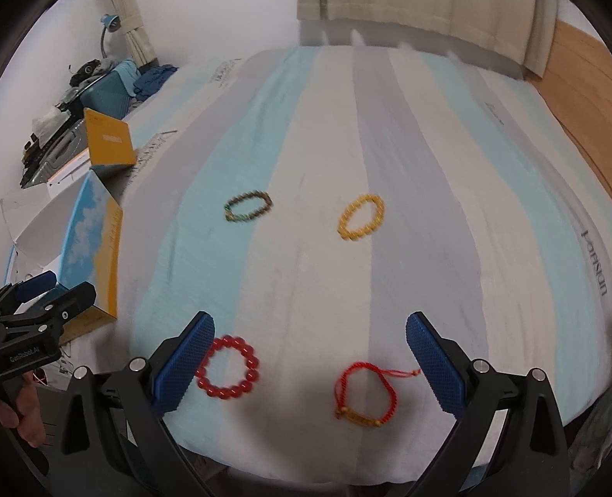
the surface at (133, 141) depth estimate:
22 inches
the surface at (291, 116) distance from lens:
19 inches
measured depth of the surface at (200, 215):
13 inches
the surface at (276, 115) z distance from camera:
19 inches
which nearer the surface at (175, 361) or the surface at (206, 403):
The surface at (175, 361)
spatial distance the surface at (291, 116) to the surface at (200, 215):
13 inches
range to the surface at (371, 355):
8 inches
